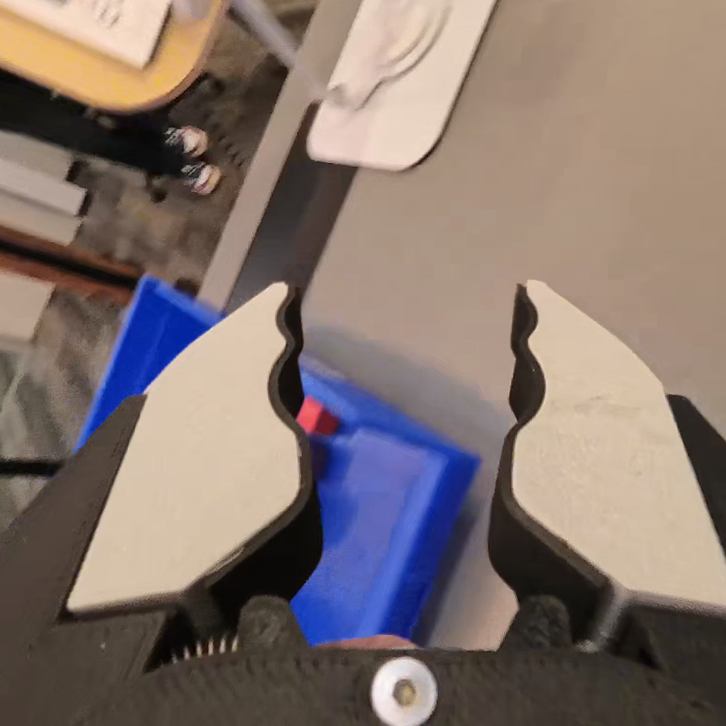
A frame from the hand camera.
Looking through the camera, the point at 71,329 is about 3.28 metres away.
The point at 82,462 has a depth from the camera of 0.08 metres.
The z-distance from the camera to the point at 220,422 is 0.09 metres.
The point at 555,675 lies at roughly 0.05 metres from the camera.
In this image, the depth of the point at 337,368 is roughly 0.39 metres.
The distance of the point at 555,675 from the point at 100,320 is about 3.25 metres.
The point at 690,32 appears at a camera distance of 0.25 metres.
The Euclidean distance from the point at 337,368 to the point at 71,329 measures 3.36 metres.
